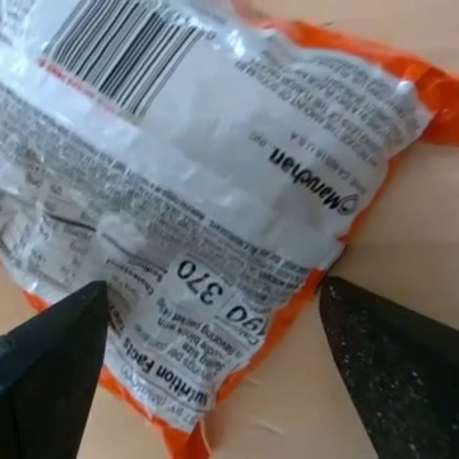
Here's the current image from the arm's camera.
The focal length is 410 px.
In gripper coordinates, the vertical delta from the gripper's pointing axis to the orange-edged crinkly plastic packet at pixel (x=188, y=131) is 2 inches up.
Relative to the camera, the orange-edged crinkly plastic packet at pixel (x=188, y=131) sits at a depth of 3 inches.
